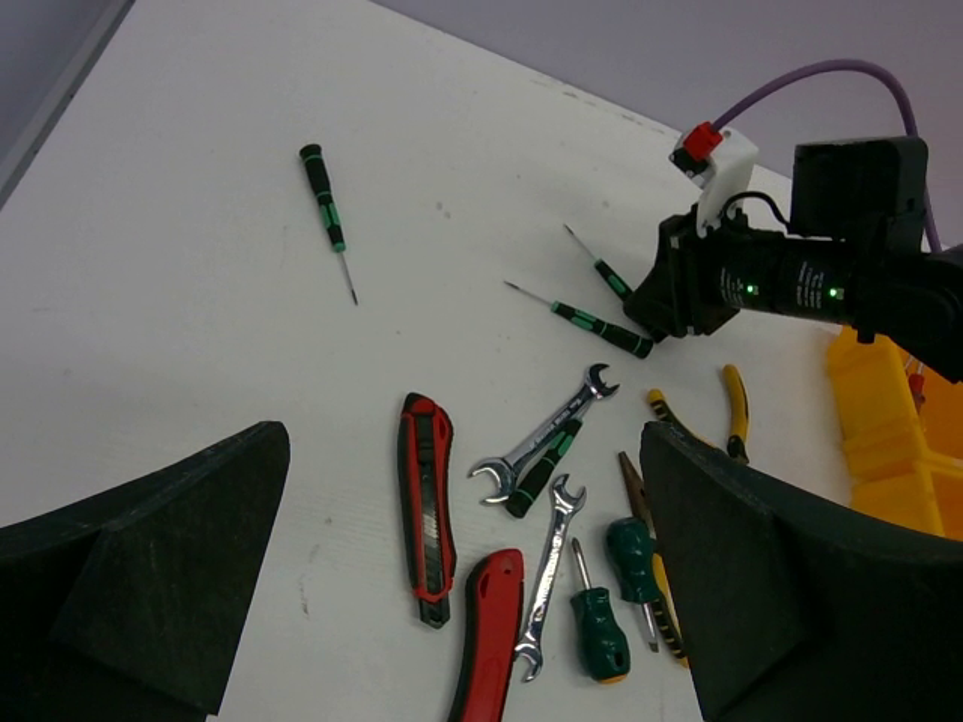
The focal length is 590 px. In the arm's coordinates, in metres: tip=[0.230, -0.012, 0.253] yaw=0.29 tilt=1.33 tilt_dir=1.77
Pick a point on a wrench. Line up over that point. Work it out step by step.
Wrench: at (566, 504)
Going straight down, the gripper lands at: (337, 556)
Error right in the image ≈ 0.168 m
Error up in the image ≈ 0.045 m
Image right, in the arm's axes = (cos(yaw), sin(yaw)) = (cos(0.29), sin(0.29)) = (0.958, 0.286)
Image up, in the arm's axes = (-sin(yaw), cos(yaw)) = (-0.286, 0.958)
Move = error right × image right + error up × image up = 0.168 × (0.958, 0.286) + 0.045 × (-0.286, 0.958) = (0.148, 0.091) m
Goal = tip + move = (0.230, -0.012) + (0.148, 0.091) = (0.378, 0.079) m
Length of the move = √(0.148² + 0.091²) = 0.174 m
Lined up before moving (within 0.02 m)? 0.174 ≥ 0.02, so no
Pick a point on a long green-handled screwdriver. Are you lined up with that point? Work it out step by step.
Long green-handled screwdriver: at (620, 337)
Going straight down, the gripper lands at: (337, 556)
Error right in the image ≈ 0.229 m
Error up in the image ≈ 0.196 m
Image right, in the arm's axes = (cos(yaw), sin(yaw)) = (cos(0.29), sin(0.29)) = (0.958, 0.286)
Image up, in the arm's axes = (-sin(yaw), cos(yaw)) = (-0.286, 0.958)
Move = error right × image right + error up × image up = 0.229 × (0.958, 0.286) + 0.196 × (-0.286, 0.958) = (0.163, 0.253) m
Goal = tip + move = (0.230, -0.012) + (0.163, 0.253) = (0.393, 0.241) m
Length of the move = √(0.163² + 0.253²) = 0.301 m
Lined up (within 0.02 m)? 0.301 ≥ 0.02, so no
